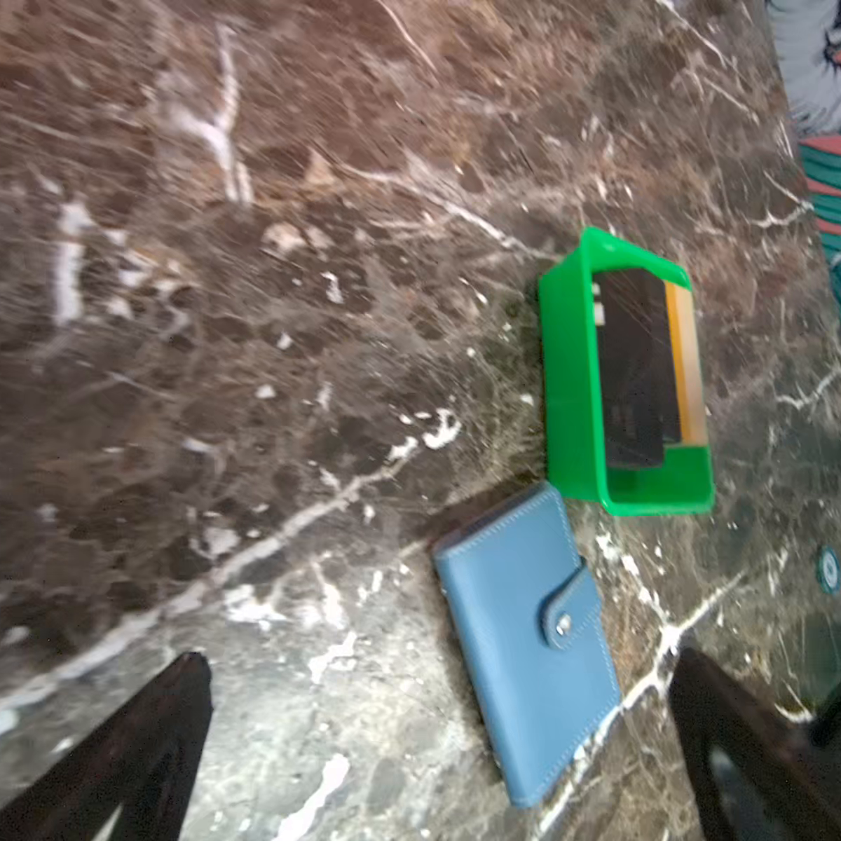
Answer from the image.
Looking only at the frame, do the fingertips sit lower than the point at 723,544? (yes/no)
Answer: Yes.
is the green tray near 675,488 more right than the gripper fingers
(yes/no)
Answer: Yes
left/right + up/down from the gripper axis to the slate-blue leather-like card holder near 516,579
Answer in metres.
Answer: You'd move 0.037 m right and 0.067 m down.
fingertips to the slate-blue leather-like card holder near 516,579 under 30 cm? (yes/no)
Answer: Yes
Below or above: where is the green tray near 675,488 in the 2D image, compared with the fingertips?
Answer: The green tray near 675,488 appears above the fingertips in the 2D image.
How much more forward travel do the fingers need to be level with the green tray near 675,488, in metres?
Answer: Estimated 0.153 m.
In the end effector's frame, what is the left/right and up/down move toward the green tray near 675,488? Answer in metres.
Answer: You'd move 0.138 m right and 0.069 m down.
